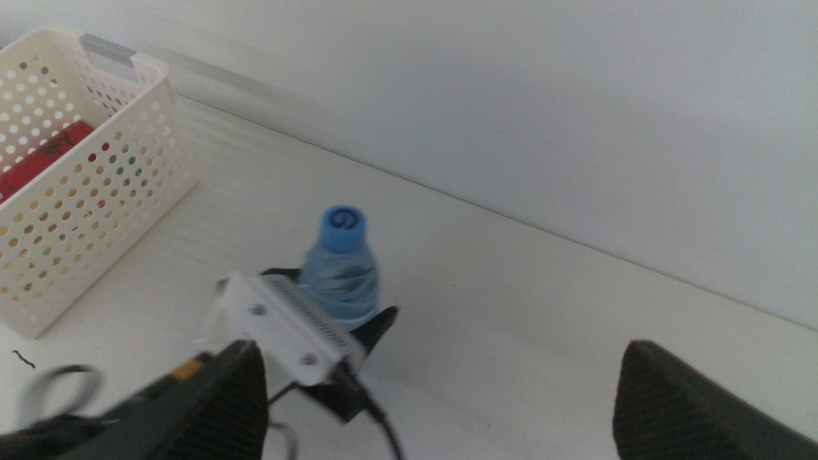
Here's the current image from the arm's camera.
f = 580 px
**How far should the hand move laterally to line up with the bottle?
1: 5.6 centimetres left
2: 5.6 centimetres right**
1: 5.6 centimetres left

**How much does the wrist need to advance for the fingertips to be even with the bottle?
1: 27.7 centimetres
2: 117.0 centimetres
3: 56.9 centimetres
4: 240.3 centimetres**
1: 27.7 centimetres

